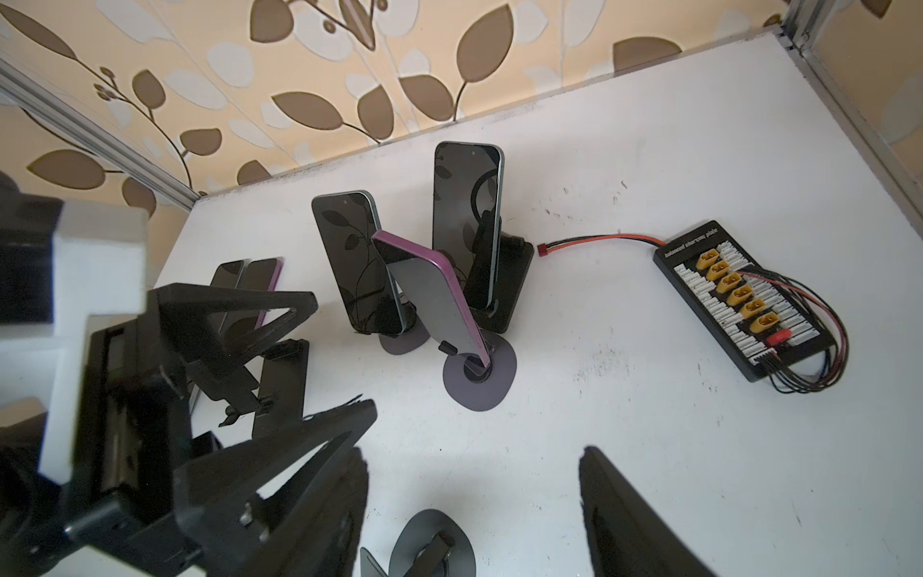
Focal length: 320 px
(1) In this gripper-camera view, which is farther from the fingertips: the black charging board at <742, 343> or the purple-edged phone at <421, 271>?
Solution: black charging board
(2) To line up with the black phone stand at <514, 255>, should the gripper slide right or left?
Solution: right
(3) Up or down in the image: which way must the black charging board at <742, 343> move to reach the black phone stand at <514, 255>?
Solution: up
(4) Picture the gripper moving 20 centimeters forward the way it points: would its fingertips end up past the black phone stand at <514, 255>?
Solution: No.
